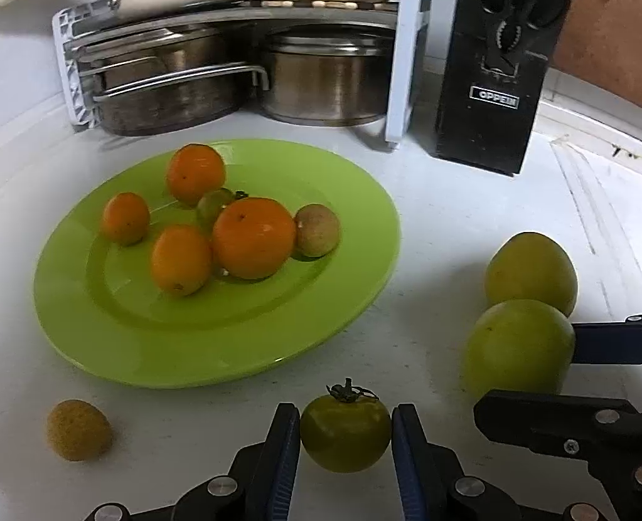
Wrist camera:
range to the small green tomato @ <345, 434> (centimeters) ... 10.5
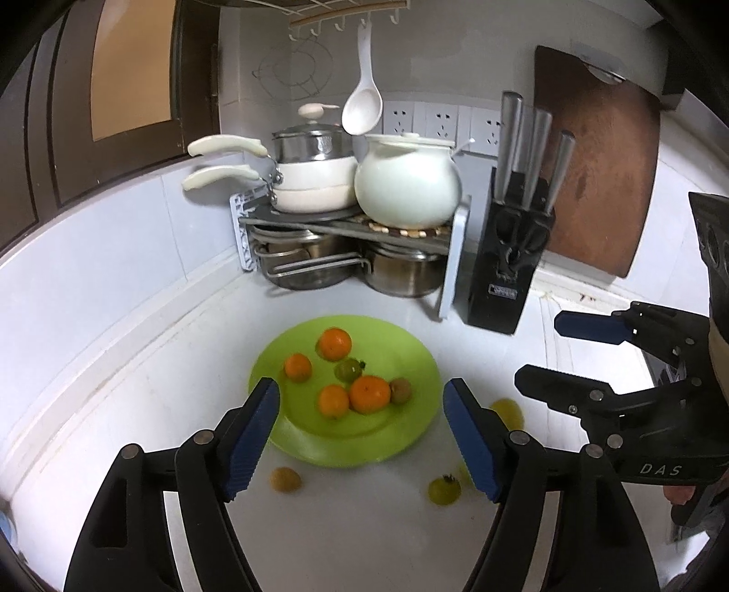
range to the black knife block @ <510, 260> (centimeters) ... 33.8
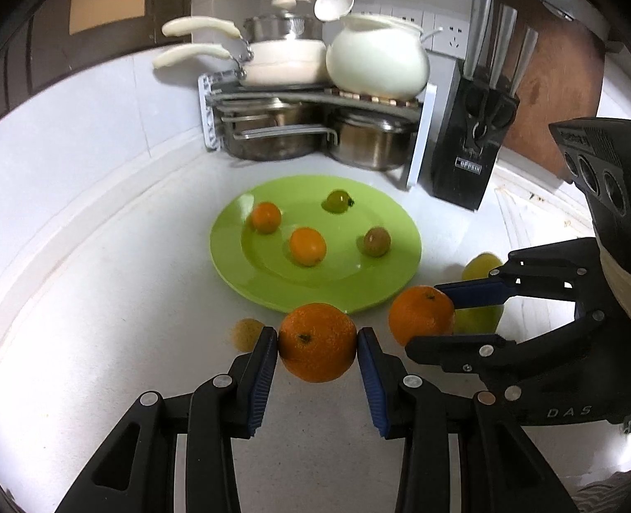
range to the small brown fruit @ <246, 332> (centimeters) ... 16.9
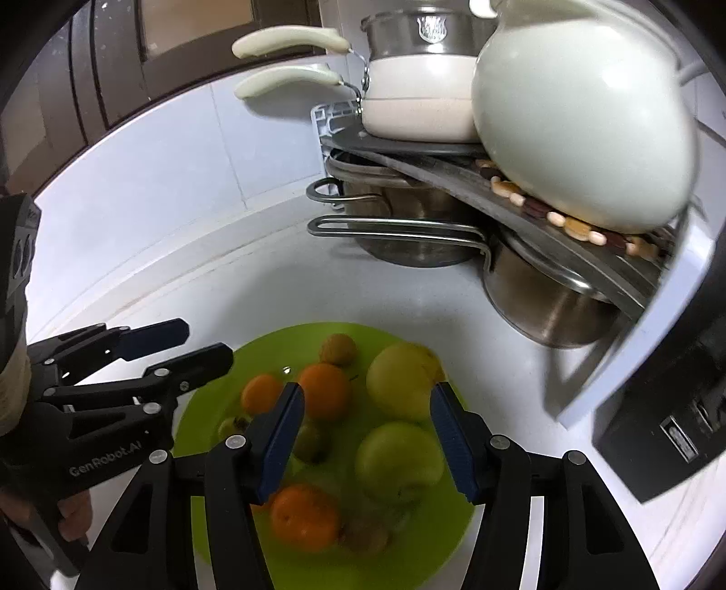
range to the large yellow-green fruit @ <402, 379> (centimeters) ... 15.6
